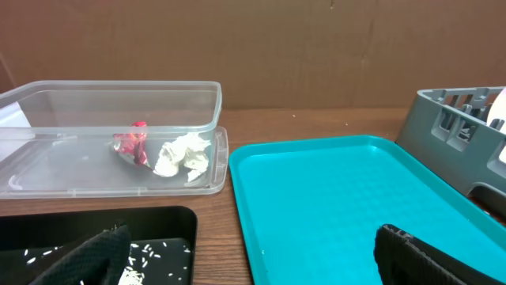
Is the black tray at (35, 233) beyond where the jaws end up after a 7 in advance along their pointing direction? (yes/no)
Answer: no
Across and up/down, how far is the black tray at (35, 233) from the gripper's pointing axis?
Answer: 8.8 in to the left, then 5.0 in down
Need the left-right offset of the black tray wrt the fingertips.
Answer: 8.8 in to the left
